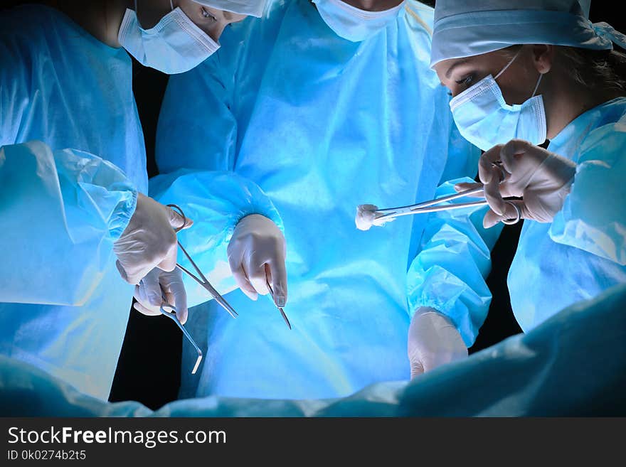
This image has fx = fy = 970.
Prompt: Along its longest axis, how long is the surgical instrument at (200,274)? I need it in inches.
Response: Around 7.4 inches.

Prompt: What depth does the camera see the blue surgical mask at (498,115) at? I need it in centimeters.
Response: Around 140.7 centimeters.

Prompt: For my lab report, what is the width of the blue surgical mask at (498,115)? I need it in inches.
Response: Around 5.7 inches.

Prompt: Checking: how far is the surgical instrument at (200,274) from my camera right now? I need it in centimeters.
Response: Around 141.5 centimeters.

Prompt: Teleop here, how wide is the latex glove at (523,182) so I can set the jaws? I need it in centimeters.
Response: Around 10.2 centimeters.

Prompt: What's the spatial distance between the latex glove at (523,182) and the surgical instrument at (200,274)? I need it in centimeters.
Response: Around 48.1 centimeters.

